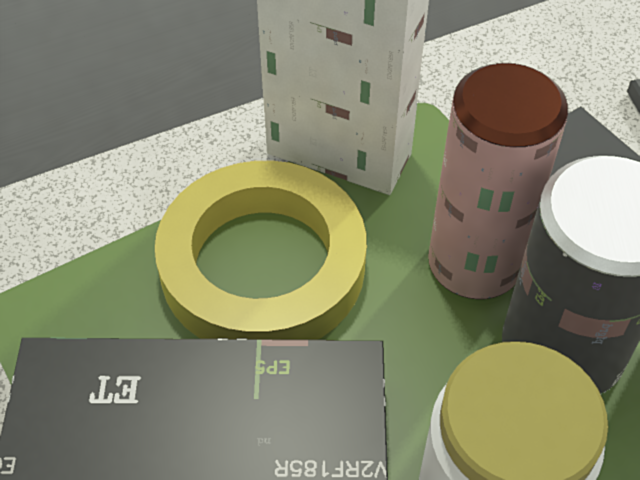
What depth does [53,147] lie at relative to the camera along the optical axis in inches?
40.29

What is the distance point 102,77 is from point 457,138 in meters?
0.605

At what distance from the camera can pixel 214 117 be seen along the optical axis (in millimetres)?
628

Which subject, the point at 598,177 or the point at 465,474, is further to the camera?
the point at 598,177

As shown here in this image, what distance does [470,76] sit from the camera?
1.511 ft

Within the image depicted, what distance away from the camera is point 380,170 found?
0.576 metres

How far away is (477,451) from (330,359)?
11.5cm

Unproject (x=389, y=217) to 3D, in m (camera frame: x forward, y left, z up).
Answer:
(0.581, -0.041, 0.013)

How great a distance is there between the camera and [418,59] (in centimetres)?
53.7

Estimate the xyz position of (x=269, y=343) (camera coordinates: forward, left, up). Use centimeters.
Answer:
(48.7, 2.5, -5.1)

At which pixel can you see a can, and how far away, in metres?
(494, 176), 0.459 metres

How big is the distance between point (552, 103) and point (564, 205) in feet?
0.167

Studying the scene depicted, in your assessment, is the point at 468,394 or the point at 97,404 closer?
the point at 468,394

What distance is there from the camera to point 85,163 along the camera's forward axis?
605 mm

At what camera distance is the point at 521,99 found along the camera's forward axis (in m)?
0.452

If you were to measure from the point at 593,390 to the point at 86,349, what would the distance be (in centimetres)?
24.1

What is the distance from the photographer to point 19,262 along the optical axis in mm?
562
